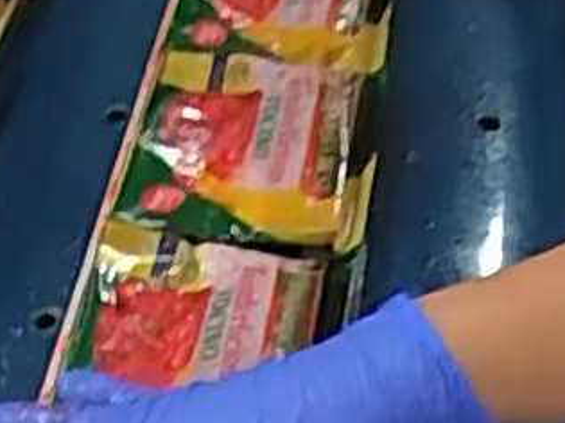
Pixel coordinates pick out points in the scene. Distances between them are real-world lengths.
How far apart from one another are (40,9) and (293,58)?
0.203 meters

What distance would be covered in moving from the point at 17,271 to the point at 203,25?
8.17 inches

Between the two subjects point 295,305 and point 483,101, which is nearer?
point 295,305

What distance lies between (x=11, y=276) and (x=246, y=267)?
0.138m

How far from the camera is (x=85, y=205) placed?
29.59 inches

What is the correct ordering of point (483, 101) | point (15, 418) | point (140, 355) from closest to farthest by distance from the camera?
point (15, 418), point (140, 355), point (483, 101)

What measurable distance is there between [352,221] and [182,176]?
105mm

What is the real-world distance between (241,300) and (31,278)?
0.437 feet

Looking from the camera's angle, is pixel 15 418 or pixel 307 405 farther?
pixel 15 418

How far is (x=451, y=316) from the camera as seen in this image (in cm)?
37.7

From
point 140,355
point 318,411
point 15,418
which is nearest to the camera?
point 318,411

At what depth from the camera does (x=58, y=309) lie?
0.678 meters

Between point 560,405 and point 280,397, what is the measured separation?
8.7 centimetres

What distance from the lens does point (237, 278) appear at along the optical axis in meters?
0.636

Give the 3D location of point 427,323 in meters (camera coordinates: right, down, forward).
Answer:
(0.043, 0.033, 0.367)

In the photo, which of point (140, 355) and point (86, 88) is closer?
point (140, 355)

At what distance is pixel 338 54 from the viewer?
2.512ft

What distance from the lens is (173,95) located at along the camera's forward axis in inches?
29.64

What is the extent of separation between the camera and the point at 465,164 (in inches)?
29.00

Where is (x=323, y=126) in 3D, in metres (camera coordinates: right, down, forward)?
(0.024, -0.049, 0.717)

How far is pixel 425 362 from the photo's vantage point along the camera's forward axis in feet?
1.190

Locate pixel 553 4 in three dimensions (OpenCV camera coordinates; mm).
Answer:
(240, -184, 1099)

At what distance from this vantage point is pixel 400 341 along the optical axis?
369mm
